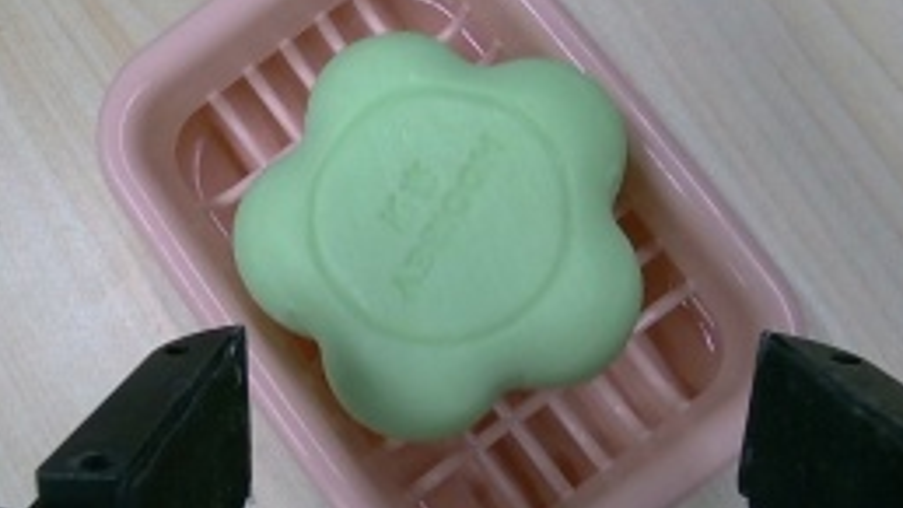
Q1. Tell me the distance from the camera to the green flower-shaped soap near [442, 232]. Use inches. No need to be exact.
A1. 4in.

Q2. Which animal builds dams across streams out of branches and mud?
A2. The beaver

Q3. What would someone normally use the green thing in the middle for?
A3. Washing hands or body

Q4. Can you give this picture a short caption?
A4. Flower-shaped green soap on a pink dish

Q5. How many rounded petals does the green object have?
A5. Five

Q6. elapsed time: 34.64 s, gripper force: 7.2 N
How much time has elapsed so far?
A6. 34.64 s have elapsed so far.

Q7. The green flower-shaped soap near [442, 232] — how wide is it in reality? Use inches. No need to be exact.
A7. 2in.

